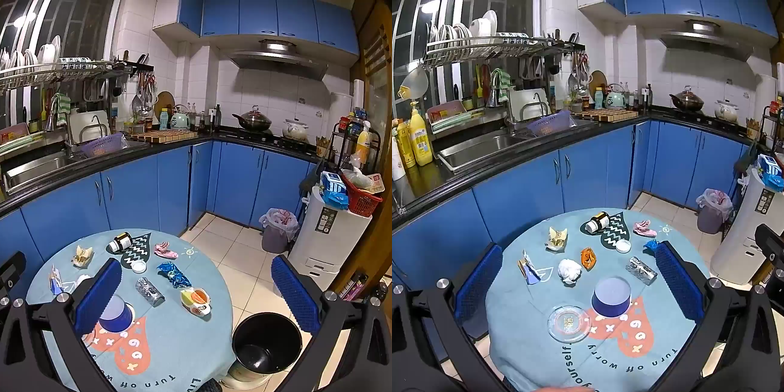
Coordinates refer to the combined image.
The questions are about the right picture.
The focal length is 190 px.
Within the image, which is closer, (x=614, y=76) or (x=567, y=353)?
(x=567, y=353)

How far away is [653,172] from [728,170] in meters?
0.718

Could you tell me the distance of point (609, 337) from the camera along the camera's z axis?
27.9cm

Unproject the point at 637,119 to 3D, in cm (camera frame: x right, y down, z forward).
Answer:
(36.7, -55.1, 125.0)

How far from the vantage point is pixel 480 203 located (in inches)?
20.35

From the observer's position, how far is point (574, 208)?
0.954 metres

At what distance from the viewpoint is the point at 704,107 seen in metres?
1.506

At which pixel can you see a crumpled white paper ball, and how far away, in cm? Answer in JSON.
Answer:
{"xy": [569, 270], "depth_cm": 39.5}

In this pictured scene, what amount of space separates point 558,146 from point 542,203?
0.795ft

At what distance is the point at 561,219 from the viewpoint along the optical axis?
59.9 centimetres

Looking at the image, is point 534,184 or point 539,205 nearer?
point 534,184

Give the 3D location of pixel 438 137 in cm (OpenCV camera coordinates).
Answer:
(-78.3, -30.9, 70.8)

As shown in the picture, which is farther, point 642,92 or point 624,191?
point 642,92

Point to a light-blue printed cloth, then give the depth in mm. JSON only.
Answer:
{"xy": [531, 347], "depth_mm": 256}

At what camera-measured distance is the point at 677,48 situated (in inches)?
52.74

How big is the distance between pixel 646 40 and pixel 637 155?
4.799ft

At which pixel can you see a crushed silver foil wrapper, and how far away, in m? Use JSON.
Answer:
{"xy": [641, 270], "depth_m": 0.393}

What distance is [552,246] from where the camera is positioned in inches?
18.56

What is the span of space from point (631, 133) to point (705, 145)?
65.4 cm

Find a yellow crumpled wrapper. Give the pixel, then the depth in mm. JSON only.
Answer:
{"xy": [557, 238], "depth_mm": 481}

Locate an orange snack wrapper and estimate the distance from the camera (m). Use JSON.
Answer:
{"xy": [588, 258], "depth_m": 0.449}

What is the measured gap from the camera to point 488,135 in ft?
2.983

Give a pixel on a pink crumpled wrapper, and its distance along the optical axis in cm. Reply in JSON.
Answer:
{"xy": [644, 228], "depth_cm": 51.9}
